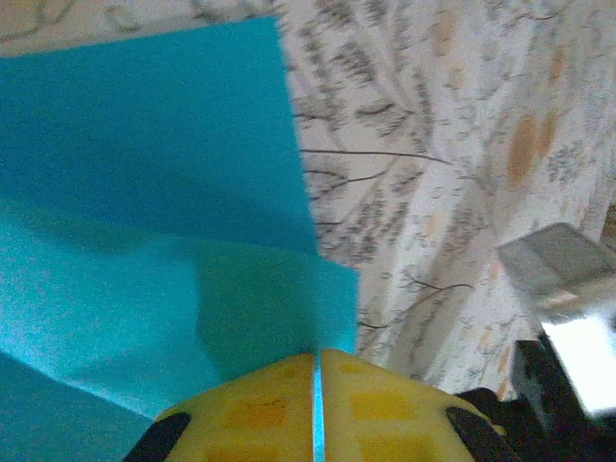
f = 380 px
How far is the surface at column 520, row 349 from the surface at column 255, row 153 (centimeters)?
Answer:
14.2 cm
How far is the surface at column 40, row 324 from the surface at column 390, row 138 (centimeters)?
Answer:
9.9 cm
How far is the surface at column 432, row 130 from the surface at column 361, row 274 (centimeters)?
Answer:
5.7 cm
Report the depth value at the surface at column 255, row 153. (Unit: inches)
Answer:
3.2 in
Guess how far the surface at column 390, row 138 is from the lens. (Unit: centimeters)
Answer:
11.6 cm
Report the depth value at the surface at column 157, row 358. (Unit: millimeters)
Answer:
64 mm
